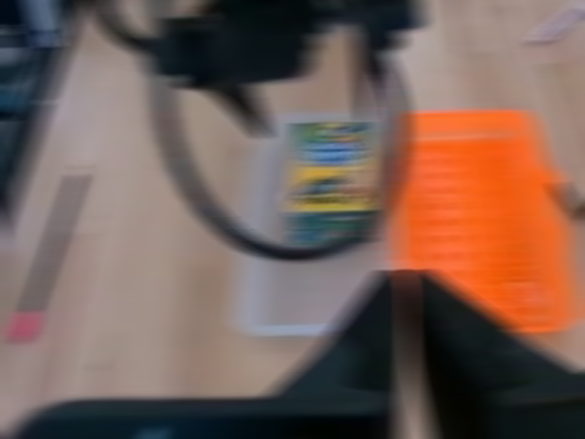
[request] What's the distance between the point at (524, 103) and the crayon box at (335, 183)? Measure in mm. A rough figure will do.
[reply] 236
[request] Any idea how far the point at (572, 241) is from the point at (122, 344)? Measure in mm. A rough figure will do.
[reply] 407
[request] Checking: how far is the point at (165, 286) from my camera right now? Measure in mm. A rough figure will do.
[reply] 457
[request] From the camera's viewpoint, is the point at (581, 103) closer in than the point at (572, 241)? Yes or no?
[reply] No.
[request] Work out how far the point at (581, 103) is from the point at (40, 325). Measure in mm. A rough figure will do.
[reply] 570
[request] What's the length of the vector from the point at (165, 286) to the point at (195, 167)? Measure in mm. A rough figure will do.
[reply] 130
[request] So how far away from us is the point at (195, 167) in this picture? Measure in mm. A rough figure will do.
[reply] 517
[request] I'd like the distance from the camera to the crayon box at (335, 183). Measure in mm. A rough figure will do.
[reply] 430
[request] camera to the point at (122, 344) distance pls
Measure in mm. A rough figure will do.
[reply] 438
